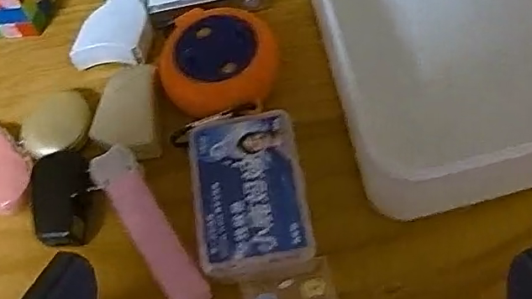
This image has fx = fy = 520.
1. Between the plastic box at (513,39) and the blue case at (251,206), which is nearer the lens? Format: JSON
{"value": "blue case"}
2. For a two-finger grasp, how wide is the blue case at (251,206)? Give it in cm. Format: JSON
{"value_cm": 5.9}
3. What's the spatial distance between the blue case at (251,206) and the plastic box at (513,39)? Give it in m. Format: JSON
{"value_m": 0.227}
